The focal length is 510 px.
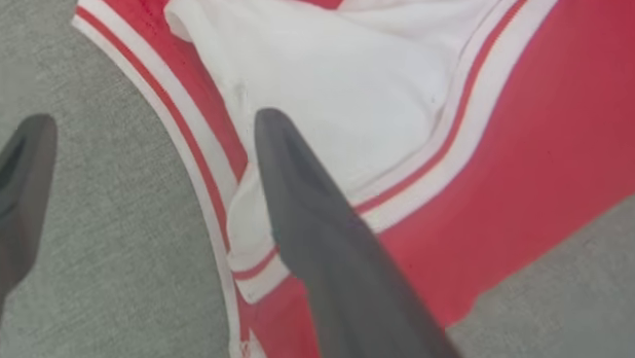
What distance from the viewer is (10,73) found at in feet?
0.58

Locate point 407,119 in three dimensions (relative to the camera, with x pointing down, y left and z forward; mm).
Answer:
(-21, -31, 188)

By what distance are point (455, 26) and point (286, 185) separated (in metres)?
0.14

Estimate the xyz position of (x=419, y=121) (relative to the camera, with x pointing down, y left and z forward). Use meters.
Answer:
(-0.021, -0.035, 0.190)

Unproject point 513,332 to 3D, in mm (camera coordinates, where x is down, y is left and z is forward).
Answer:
(55, -70, 221)

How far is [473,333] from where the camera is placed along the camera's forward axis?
0.22 metres

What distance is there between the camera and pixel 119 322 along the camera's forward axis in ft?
0.60

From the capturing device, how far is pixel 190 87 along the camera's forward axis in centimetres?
18.8

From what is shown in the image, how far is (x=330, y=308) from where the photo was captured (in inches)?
3.05

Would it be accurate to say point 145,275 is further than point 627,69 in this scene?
No

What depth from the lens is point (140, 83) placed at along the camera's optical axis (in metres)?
0.19

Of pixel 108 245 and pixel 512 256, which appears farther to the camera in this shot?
pixel 512 256

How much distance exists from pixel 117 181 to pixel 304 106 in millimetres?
76

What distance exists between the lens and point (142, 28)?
181mm

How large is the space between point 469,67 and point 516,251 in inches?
2.66

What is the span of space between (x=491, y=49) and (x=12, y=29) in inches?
7.44

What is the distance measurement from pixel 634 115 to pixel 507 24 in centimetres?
6.3

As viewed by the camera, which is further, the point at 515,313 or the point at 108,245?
the point at 515,313

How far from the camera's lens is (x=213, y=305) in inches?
7.52

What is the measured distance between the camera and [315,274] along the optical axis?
0.267 ft

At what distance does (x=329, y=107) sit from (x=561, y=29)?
0.10 m
